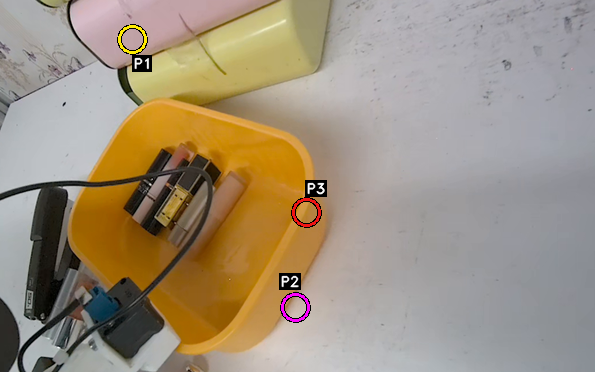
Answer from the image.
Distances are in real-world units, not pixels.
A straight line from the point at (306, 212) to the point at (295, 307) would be 7.7 centimetres long.
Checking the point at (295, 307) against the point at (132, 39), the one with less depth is the point at (295, 307).
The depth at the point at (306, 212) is 26.0 centimetres.
